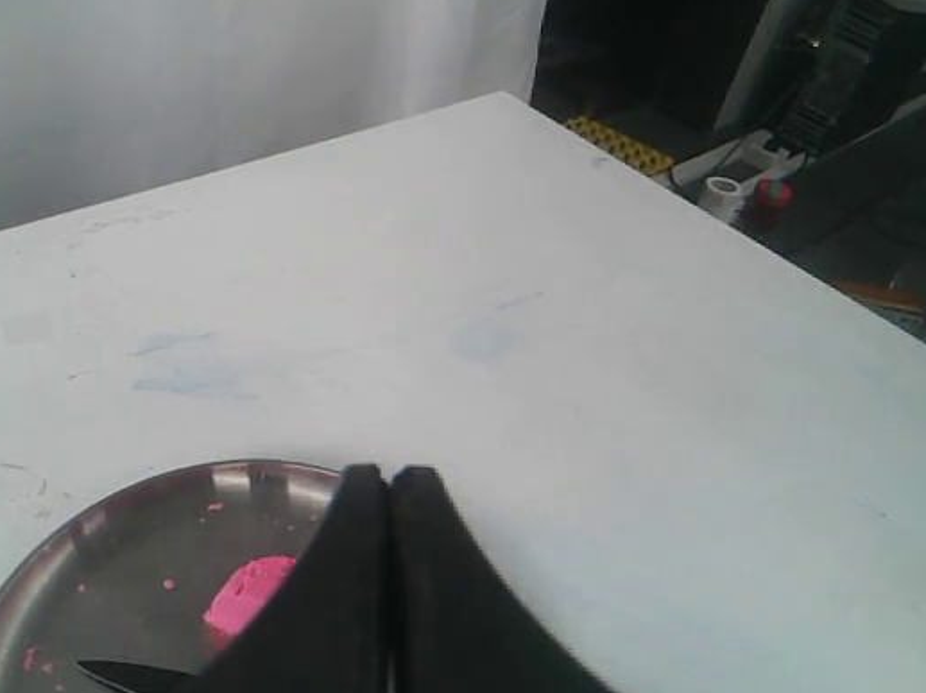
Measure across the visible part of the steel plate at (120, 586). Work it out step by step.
True size ≈ 9.5 cm
Edges: (65, 527), (180, 668)
Size in the image = √((180 - 65)² + (668 - 527)²) = 182 px
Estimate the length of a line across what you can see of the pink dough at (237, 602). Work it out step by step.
True size ≈ 4.4 cm
Edges: (217, 628), (274, 557)
Size in the image = √((274 - 217)² + (628 - 557)²) = 91 px
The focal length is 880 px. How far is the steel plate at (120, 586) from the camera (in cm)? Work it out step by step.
Depth = focal length × true size / size in the image = 880 × 9.5 / 182 = 45.9 cm
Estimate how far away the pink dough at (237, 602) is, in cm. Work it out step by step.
Depth = focal length × true size / size in the image = 880 × 4.4 / 91 = 42.5 cm
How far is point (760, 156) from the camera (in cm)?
254.5
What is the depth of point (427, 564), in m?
0.089
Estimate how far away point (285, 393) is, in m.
0.574
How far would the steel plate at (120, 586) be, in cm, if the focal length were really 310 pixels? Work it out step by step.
Depth = focal length × true size / size in the image = 310 × 9.5 / 182 = 16.2 cm
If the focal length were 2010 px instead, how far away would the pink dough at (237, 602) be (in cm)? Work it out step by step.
Depth = focal length × true size / size in the image = 2010 × 4.4 / 91 = 97.2 cm
